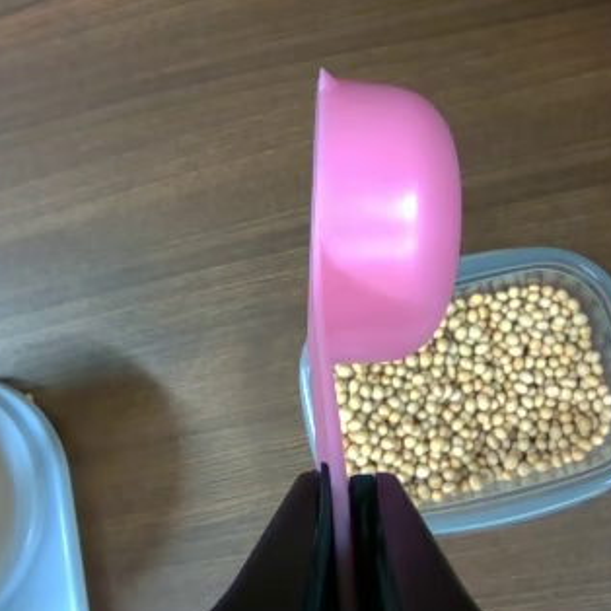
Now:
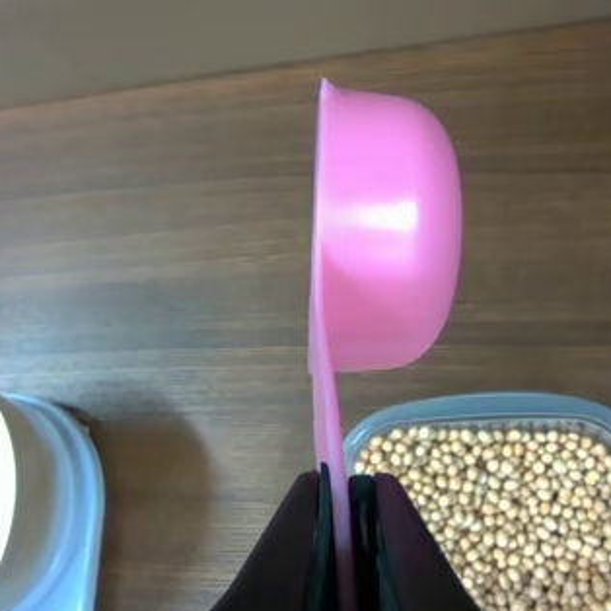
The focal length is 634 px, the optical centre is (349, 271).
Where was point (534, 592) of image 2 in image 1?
[522, 445]
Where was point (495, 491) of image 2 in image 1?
[467, 358]
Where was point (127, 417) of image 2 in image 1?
[70, 375]
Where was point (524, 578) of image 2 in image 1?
[511, 435]
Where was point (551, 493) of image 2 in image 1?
[522, 347]
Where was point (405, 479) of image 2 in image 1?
[377, 366]
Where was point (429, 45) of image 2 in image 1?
out of view
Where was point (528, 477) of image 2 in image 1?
[497, 337]
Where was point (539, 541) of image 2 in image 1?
[519, 396]
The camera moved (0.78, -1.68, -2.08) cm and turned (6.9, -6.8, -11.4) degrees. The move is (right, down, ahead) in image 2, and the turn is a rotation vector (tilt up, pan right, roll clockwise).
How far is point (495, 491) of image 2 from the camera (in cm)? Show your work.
Same point in image 1: (467, 358)
Lens distortion: small
Without the rotation = (467, 358) rotated by (-6.9, 6.8, 11.4) degrees = (522, 472)
Disparity in x = 522 - 495 = 27 px
Pixels from centre = 522 - 349 = 173 px
Depth = (focal length * move right - pixels from centre * move ahead) / disparity = (634 * 0.78 - 173 * (-2.08)) / 27 = (494.52 - (-359.84)) / 27 = 854.36 / 27 = 31.6 cm
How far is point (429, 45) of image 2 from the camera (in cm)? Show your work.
Same point in image 1: out of view, so can't triangulate
Depth: about 49.3 cm
